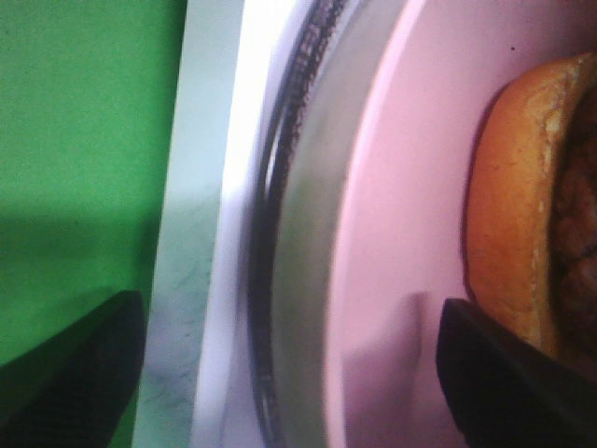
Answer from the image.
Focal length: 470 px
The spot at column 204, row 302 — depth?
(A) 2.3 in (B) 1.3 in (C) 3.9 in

C

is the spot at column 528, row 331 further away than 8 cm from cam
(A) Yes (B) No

A

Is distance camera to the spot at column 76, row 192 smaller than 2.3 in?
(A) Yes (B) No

B

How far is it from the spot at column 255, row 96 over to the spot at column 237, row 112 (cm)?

0.6 cm

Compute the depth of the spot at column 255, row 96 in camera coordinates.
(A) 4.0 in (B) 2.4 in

A

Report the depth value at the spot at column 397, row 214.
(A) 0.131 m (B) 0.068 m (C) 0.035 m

A

